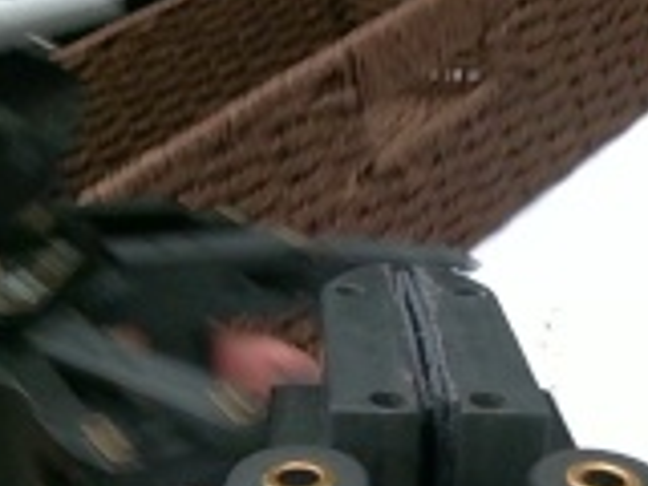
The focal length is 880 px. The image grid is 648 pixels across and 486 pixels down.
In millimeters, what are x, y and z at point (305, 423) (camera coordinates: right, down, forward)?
(-2, 19, 89)

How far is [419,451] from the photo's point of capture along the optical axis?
81 millimetres

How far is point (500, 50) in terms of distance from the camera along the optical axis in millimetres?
403

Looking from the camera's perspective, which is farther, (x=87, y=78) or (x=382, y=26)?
(x=87, y=78)

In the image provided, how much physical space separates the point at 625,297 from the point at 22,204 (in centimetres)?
25.5

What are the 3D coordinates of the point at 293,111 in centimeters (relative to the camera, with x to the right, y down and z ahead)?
(-1.2, -4.9, 33.8)

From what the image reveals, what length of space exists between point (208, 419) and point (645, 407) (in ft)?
0.61

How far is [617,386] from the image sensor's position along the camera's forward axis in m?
0.31

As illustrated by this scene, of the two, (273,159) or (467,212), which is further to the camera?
(467,212)

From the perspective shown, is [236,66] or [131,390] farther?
[236,66]

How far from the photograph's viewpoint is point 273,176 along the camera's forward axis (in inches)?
13.29

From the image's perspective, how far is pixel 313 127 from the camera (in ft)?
1.13

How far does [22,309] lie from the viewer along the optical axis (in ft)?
0.56

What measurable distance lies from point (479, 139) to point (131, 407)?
0.28 meters

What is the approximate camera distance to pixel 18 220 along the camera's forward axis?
183 mm

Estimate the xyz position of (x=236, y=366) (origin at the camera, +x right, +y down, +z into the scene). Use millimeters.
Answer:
(-22, 32, 223)

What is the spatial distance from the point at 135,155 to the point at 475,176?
25.9 centimetres

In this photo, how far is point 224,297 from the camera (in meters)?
0.21

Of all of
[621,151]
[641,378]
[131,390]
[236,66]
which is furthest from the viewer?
[236,66]

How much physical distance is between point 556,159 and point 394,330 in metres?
0.37

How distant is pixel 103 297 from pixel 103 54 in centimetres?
39.2

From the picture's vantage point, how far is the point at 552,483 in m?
0.07

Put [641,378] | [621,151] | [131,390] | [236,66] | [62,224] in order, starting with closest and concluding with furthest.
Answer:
1. [131,390]
2. [62,224]
3. [641,378]
4. [621,151]
5. [236,66]
